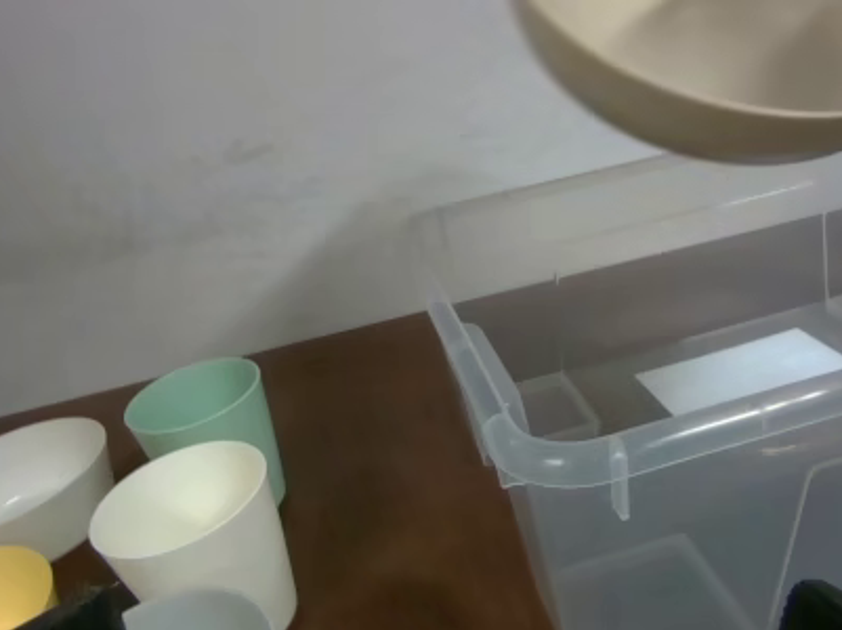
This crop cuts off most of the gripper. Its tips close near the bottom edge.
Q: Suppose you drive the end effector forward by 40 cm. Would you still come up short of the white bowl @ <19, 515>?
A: No.
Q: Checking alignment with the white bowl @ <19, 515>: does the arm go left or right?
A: left
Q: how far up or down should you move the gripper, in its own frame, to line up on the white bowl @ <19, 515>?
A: Down: 16.3 cm.
